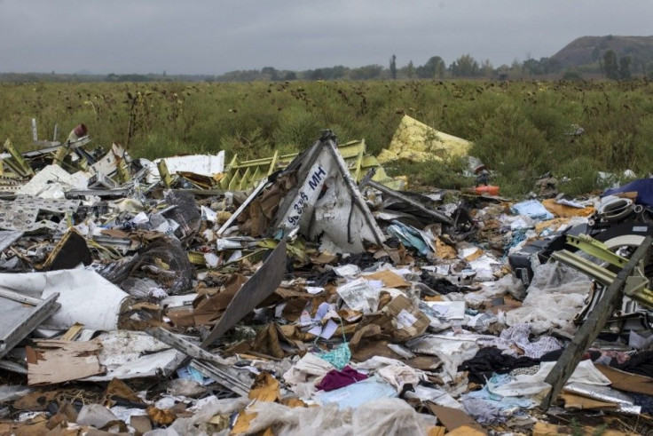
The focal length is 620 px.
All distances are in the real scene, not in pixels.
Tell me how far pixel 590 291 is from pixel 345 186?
2946mm

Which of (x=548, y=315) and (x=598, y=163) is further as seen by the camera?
(x=598, y=163)

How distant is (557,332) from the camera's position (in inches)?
174

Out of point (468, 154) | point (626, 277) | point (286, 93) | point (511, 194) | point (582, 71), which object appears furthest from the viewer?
point (582, 71)

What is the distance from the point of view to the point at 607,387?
12.0 ft

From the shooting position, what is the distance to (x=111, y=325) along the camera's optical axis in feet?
15.0

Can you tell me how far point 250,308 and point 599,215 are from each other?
281cm

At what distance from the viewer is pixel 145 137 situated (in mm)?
12414

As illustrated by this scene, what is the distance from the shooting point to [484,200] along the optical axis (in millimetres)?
8836

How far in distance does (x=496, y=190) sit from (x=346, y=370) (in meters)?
5.94

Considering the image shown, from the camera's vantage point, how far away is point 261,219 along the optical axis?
22.5 ft

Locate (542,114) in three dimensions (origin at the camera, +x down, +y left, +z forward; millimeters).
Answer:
(-2034, -4270, 12344)

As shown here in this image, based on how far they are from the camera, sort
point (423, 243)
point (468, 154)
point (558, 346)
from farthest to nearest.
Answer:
point (468, 154) → point (423, 243) → point (558, 346)

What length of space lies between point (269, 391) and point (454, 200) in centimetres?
567

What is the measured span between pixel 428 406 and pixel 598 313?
3.49ft

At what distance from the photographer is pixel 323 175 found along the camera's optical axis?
6.75 meters

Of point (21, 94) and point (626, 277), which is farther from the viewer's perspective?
point (21, 94)

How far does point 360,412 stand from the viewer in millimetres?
3111

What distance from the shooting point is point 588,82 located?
21844 mm

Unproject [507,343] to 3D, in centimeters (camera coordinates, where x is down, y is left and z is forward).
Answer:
(88, -127, 438)

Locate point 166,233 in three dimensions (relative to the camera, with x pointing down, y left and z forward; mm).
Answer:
(167, 1773, 6914)

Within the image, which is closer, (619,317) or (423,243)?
(619,317)

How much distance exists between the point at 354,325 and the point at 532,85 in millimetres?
16783
